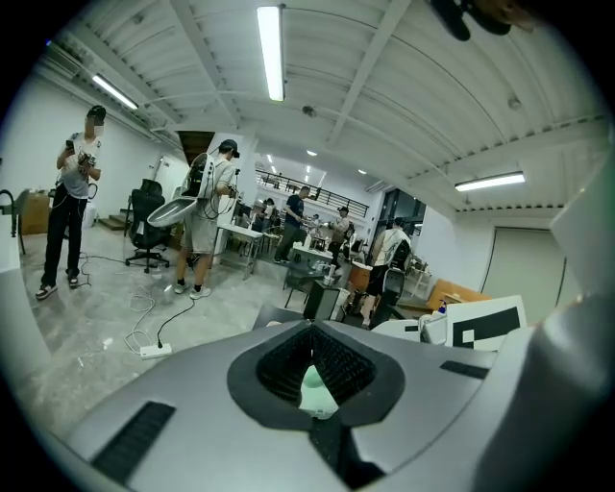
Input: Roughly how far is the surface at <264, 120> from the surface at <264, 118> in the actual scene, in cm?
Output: They're about 6.7 centimeters apart.
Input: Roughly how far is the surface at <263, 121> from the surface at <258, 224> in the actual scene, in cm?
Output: They're about 216.6 centimeters apart.
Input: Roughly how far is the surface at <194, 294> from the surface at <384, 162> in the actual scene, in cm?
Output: They're about 375.4 centimeters apart.
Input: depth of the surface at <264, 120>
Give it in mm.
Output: Roughly 2139 millimeters from the viewpoint.
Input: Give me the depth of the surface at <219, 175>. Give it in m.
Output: Estimated at 1.214 meters.
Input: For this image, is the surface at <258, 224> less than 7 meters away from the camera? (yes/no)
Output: Yes
